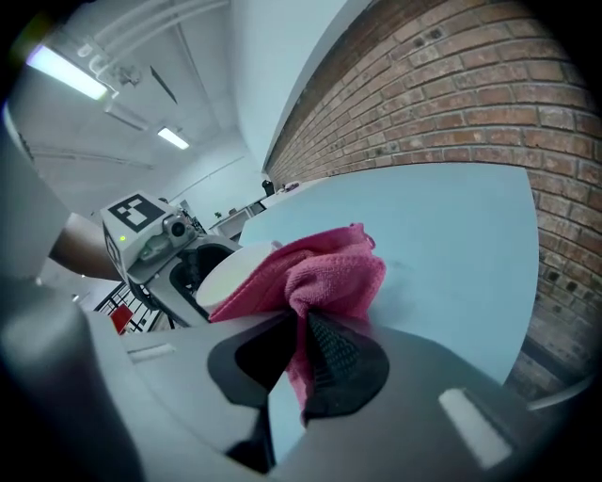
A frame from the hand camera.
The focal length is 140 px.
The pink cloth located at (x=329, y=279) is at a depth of 3.7 in.
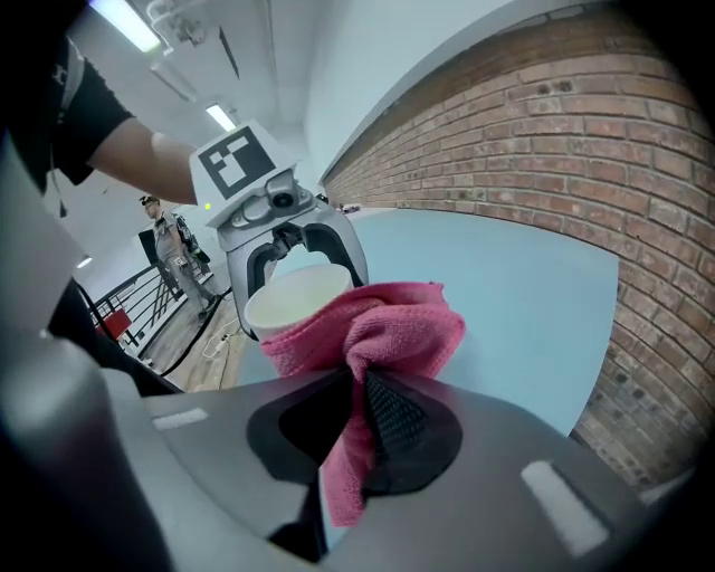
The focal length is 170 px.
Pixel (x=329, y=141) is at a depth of 65.1 in.
